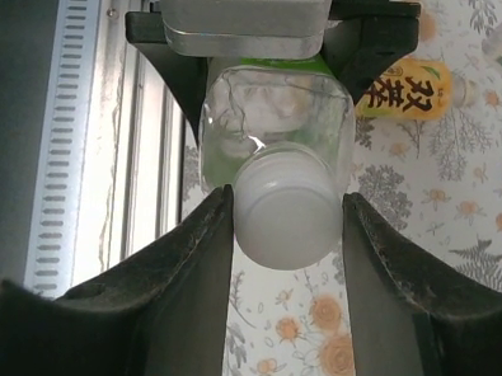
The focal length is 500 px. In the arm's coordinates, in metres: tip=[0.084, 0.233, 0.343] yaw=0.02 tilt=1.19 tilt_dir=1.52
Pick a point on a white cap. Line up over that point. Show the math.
White cap: at (286, 216)
Spot straight below the gripper: (289, 201)
Offset right in the picture ≈ -0.003 m
Offset up in the picture ≈ -0.006 m
Picture right, in the arm's axes = (cos(yaw), sin(yaw)) = (cos(0.02), sin(0.02)) = (1.000, 0.020)
Picture up, in the arm's axes = (-sin(yaw), cos(yaw)) = (-0.020, 1.000)
Move = offset right · picture right + offset up · picture up = -0.003 · (1.000, 0.020) + (-0.006) · (-0.020, 1.000) = (-0.003, -0.006) m
Target = tip + move = (0.084, 0.233) + (-0.003, -0.006) = (0.081, 0.227) m
Length of the move = √((-0.003)² + (-0.006)²) = 0.007 m
Lined up before moving (within 0.02 m)? 0.007 < 0.02, so yes
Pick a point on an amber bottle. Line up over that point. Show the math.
Amber bottle: at (404, 95)
Spot straight below the gripper: (289, 201)
Offset right in the picture ≈ 0.158 m
Offset up in the picture ≈ 0.160 m
Picture right, in the arm's axes = (cos(yaw), sin(yaw)) = (cos(0.02), sin(0.02)) = (1.000, 0.020)
Picture up, in the arm's axes = (-sin(yaw), cos(yaw)) = (-0.020, 1.000)
Move = offset right · picture right + offset up · picture up = 0.158 · (1.000, 0.020) + 0.160 · (-0.020, 1.000) = (0.155, 0.163) m
Target = tip + move = (0.084, 0.233) + (0.155, 0.163) = (0.239, 0.396) m
Length of the move = √(0.155² + 0.163²) = 0.225 m
Lined up before moving (within 0.02 m)? 0.225 ≥ 0.02, so no
